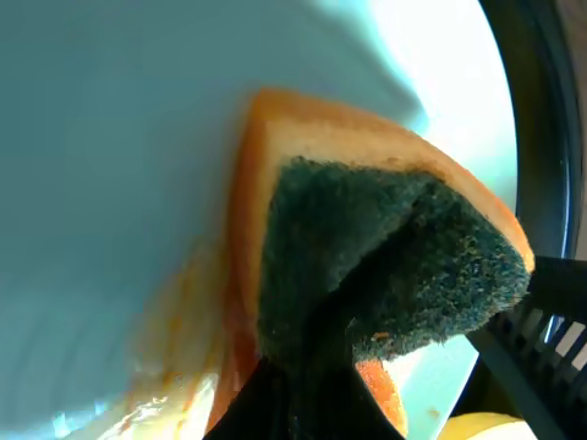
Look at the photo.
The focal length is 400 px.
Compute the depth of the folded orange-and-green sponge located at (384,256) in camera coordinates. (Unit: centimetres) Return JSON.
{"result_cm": 8.4}
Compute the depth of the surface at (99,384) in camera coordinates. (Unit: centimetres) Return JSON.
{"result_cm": 7.9}
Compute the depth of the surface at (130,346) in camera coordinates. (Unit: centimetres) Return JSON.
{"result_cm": 8.0}
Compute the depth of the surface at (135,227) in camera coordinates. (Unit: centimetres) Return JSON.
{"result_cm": 7.3}
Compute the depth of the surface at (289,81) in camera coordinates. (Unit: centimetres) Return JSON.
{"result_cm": 8.1}
